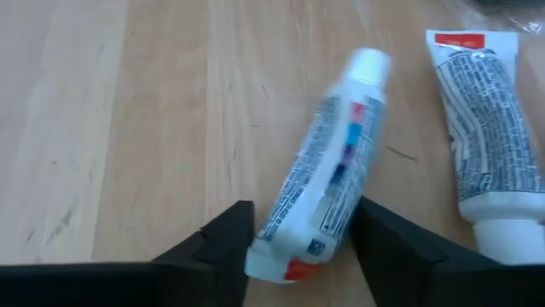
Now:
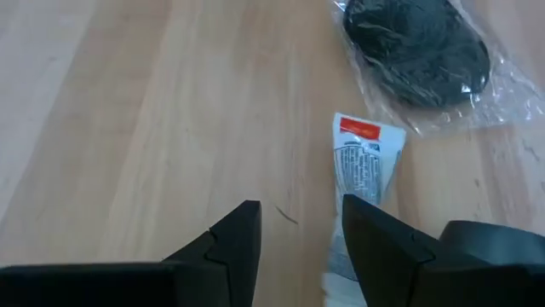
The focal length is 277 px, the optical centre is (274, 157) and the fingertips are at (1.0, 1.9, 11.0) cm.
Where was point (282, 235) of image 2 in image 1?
[402, 174]
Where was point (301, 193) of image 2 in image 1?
[410, 126]
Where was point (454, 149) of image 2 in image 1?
out of view
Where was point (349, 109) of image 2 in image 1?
[437, 27]
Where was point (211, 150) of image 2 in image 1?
[295, 101]
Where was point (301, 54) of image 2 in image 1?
out of view
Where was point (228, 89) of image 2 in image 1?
[294, 36]
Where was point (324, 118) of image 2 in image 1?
[408, 42]
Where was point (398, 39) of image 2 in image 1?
out of view
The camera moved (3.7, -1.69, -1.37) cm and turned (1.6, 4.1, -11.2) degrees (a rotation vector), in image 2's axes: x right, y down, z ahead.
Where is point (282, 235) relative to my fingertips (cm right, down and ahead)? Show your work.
Same point in image 1: (402, 174)
Lens distortion: small
Corrected for the turn = (402, 174) rotated by (-1.6, -4.1, 11.2) degrees = (373, 203)
Parallax in x = 373 - 282 = 91 px
Pixels from centre = 373 - 274 = 99 px
Depth = (focal length * move right - pixels from centre * move ahead) / parallax = (277 * 3.7 - 99 * (-1.37)) / 91 = (1024.9 - (-135.63)) / 91 = 1160.53 / 91 = 12.8 cm
Right of the camera = (x - centre x) * depth / focal length = (282 - 274) * 12.8 / 277 = 0.4 cm
Down from the camera = (y - centre y) * depth / focal length = (235 - 157) * 12.8 / 277 = 3.6 cm
Offset = (right, down, depth) - fingertips = (0.4, 3.6, 12.8) - (1.0, 1.9, 11.0) = (-0.6, 1.7, 1.8) cm
Is that point where the fingertips would close? no
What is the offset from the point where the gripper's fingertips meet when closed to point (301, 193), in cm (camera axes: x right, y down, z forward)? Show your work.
Same point in image 1: (410, 126)
Lens distortion: small
Corrected for the turn = (410, 126) rotated by (-1.6, -4.1, 11.2) degrees = (389, 159)
Parallax in x = 389 - 301 = 88 px
Pixels from centre = 389 - 274 = 115 px
Depth = (focal length * move right - pixels from centre * move ahead) / parallax = (277 * 3.7 - 115 * (-1.37)) / 88 = (1024.9 - (-157.55)) / 88 = 1182.45 / 88 = 13.4 cm
Right of the camera = (x - centre x) * depth / focal length = (301 - 274) * 13.4 / 277 = 1.3 cm
Down from the camera = (y - centre y) * depth / focal length = (193 - 157) * 13.4 / 277 = 1.7 cm
Offset = (right, down, depth) - fingertips = (1.3, 1.7, 13.4) - (1.0, 1.9, 11.0) = (0.3, -0.2, 2.4) cm
Is that point where the fingertips would close? no
